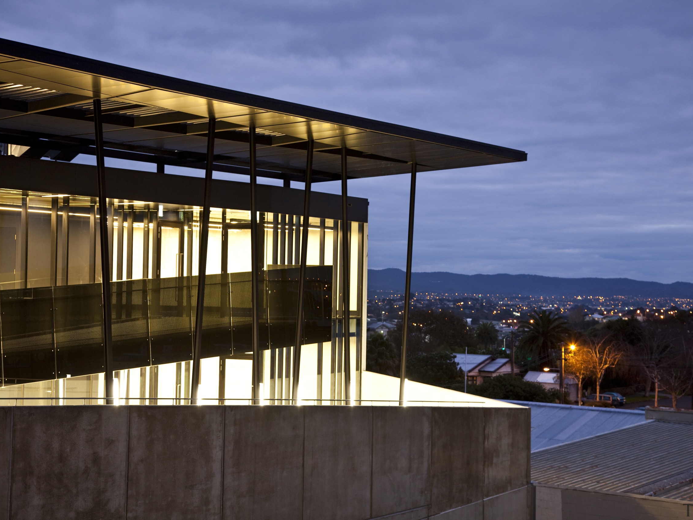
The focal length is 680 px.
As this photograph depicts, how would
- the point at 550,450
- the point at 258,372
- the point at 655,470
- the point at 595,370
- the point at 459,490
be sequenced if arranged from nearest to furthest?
the point at 258,372 → the point at 459,490 → the point at 655,470 → the point at 550,450 → the point at 595,370

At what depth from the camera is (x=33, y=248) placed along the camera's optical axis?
13.4m

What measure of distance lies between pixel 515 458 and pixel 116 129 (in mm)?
12004

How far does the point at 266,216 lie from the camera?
16.9 m

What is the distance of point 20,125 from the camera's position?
43.5 feet

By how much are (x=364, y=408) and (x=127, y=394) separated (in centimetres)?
511

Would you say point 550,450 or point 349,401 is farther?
point 550,450

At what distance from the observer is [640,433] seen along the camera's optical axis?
91.6 feet

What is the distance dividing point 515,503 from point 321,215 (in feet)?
29.0

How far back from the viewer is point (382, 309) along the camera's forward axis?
75135 millimetres

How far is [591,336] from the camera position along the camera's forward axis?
66.6 metres

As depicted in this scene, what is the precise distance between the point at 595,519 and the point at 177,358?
12713 millimetres

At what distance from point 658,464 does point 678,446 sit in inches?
134

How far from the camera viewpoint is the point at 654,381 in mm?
54028

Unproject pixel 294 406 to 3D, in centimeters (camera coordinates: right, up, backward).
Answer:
(-94, -267, -1241)

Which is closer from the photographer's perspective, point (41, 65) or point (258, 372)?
point (41, 65)

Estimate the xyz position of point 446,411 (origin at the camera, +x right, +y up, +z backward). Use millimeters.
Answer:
(2234, -3368, -15147)

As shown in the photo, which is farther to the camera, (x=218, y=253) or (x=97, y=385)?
(x=218, y=253)

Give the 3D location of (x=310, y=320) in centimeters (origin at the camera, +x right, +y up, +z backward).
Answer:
(-93, -153, -1739)

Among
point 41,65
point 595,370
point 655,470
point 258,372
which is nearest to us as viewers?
point 41,65

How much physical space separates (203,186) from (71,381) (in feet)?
16.8

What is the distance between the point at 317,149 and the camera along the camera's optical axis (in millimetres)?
14981

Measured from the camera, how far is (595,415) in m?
31.8
